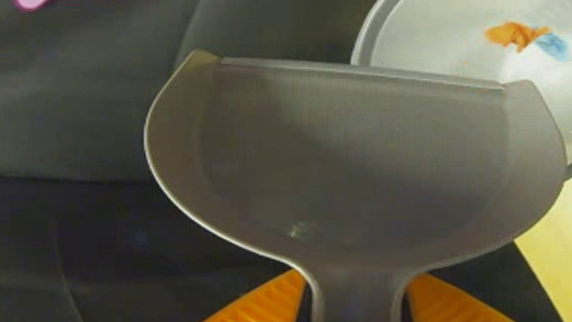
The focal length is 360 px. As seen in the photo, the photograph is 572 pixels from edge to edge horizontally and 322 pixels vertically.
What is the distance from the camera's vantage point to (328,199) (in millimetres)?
161

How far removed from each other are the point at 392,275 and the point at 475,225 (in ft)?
0.183

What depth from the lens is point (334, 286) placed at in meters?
0.110

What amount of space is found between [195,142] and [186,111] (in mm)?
19

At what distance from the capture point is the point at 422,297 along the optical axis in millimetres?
105

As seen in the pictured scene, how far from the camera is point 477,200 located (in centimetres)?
14.7

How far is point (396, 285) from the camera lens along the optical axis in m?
0.107

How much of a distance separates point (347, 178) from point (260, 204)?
1.70 inches

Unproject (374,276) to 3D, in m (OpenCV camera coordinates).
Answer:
(0.029, 0.045, 0.112)

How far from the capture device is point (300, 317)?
99 mm

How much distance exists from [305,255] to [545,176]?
109mm

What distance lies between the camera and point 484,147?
0.508ft

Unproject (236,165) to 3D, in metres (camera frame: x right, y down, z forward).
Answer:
(-0.025, 0.003, 0.172)

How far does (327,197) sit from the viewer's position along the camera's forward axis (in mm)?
162

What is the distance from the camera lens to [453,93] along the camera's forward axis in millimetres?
167

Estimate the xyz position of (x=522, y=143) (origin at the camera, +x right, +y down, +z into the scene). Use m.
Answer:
(0.116, -0.009, 0.145)
